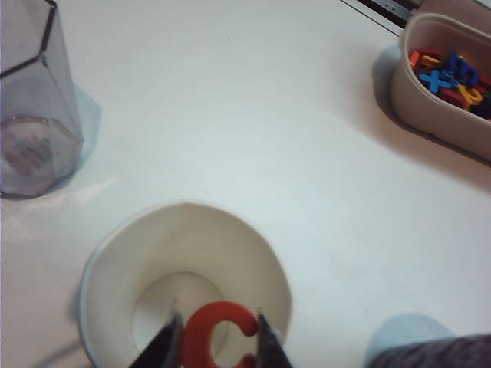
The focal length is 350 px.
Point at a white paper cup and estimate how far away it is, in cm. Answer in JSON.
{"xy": [192, 254], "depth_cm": 17.8}
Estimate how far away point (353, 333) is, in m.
0.215
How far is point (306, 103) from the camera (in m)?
0.295
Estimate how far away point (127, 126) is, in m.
0.246
